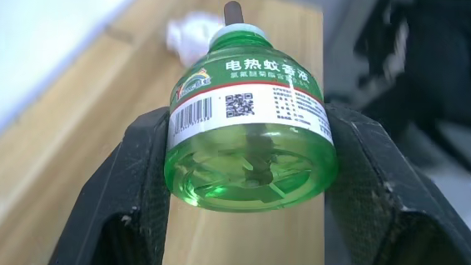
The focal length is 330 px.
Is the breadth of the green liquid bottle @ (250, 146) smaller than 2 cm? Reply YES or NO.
NO.
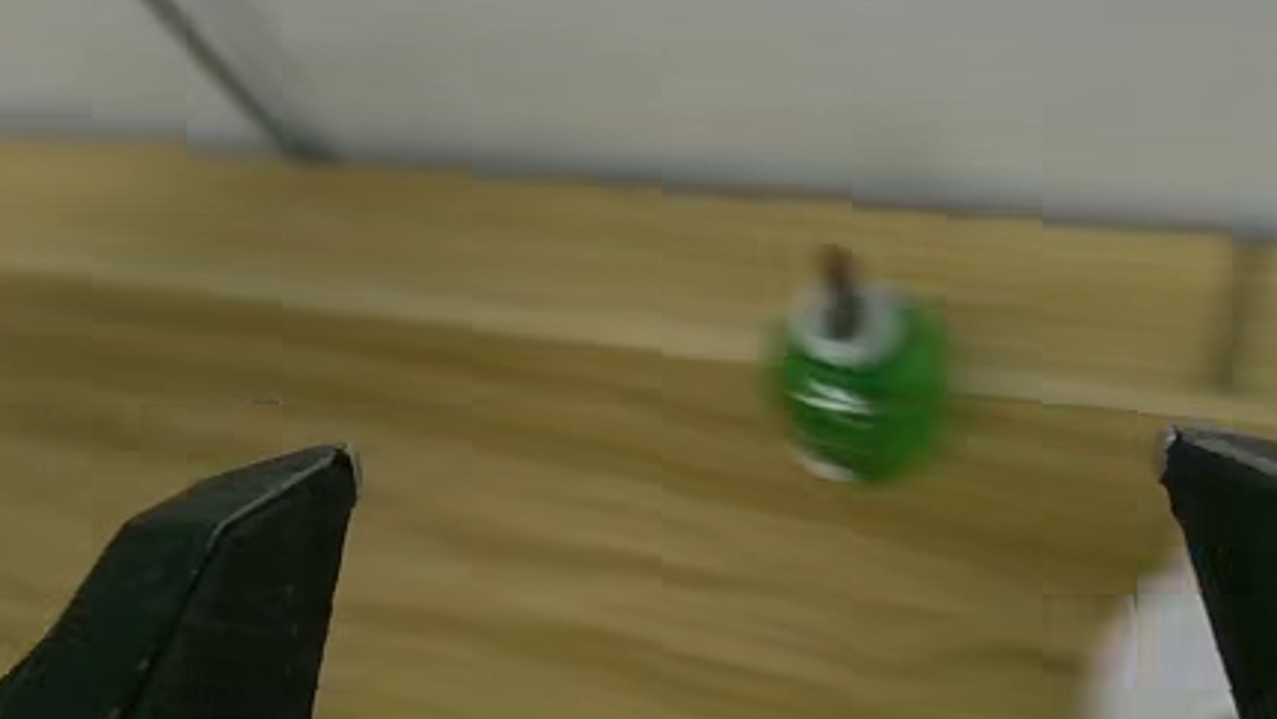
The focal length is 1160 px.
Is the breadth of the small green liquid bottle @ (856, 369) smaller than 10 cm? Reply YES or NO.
YES.
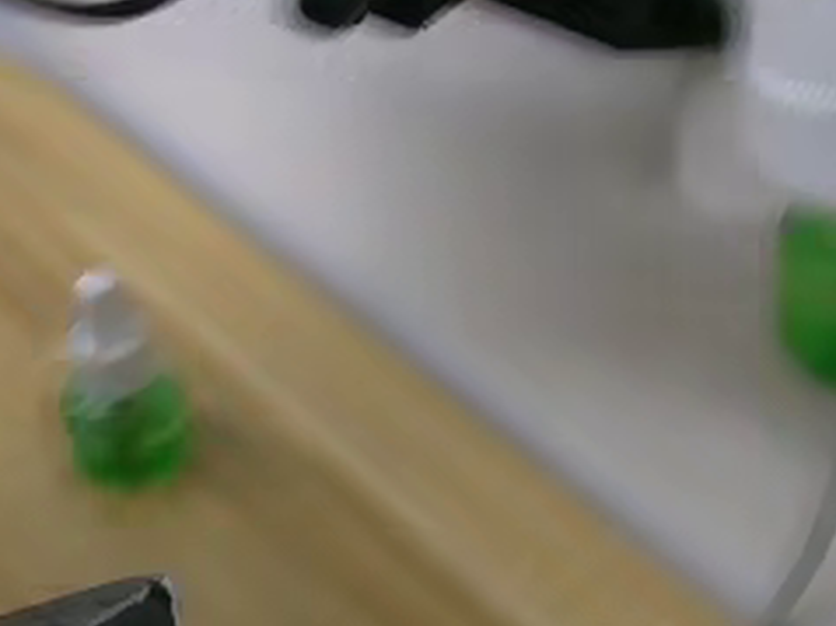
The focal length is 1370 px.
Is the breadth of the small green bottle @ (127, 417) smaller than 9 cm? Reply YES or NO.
YES.
